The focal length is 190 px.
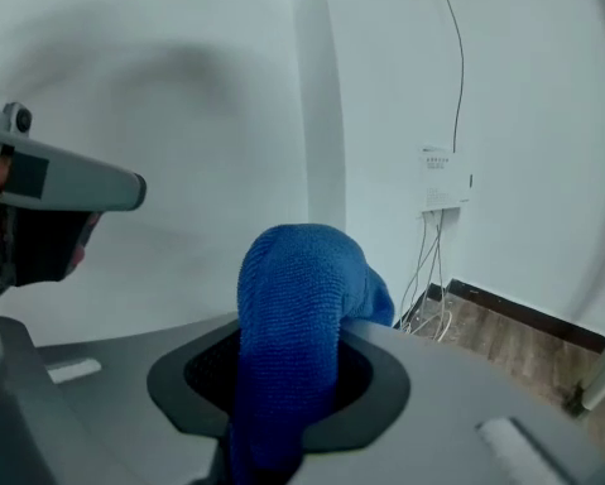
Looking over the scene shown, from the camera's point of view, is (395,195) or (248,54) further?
(395,195)

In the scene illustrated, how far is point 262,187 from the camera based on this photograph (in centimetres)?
37.2

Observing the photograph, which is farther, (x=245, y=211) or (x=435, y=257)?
(x=435, y=257)

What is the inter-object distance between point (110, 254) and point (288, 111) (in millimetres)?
445

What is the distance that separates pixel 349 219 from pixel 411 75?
0.446m

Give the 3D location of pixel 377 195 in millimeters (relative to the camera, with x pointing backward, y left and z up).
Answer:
(-400, -165, 101)

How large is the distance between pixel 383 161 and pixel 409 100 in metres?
0.217

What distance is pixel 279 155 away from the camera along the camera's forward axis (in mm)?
368

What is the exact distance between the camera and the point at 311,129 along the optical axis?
1.160 feet

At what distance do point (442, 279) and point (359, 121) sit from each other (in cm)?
82.9

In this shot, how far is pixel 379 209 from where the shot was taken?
424mm

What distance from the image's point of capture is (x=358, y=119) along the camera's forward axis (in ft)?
0.991

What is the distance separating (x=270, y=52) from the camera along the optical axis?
27.8 centimetres

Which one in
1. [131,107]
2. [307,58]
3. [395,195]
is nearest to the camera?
[131,107]

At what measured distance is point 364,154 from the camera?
33.7 cm

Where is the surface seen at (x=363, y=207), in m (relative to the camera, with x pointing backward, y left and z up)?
(-0.378, -0.124, 0.069)

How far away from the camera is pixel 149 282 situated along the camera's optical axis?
30.2 centimetres

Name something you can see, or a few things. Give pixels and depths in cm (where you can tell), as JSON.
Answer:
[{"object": "cloth", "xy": [294, 305]}, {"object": "wall socket", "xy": [442, 172], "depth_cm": 52.8}]
